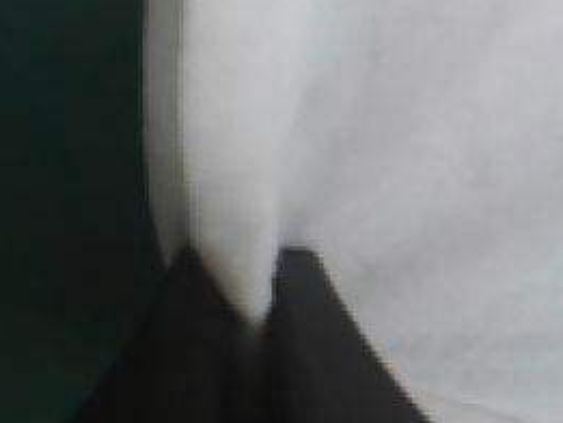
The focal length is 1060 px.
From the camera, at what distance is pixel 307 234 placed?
0.121 meters

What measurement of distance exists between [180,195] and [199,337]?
0.077 feet

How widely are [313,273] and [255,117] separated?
0.057ft

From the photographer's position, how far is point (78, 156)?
0.117m

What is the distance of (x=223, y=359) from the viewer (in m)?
0.098

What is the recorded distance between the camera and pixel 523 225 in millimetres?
120

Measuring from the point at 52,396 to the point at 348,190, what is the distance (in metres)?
0.045

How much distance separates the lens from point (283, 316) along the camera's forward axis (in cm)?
10.4

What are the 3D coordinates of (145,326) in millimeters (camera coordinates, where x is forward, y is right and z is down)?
(101, -13, 11)

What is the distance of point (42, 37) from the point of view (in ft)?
0.360

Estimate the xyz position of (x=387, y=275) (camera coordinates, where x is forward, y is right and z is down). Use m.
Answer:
(0.123, 0.012, 0.007)

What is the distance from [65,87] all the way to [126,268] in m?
0.023

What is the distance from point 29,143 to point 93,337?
0.026 metres

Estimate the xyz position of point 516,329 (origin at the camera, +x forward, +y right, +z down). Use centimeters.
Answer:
(12.6, 2.7, 1.3)

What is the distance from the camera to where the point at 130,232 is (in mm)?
121

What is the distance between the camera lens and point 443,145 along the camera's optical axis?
116 mm

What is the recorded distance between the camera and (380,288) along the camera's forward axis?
0.124 meters
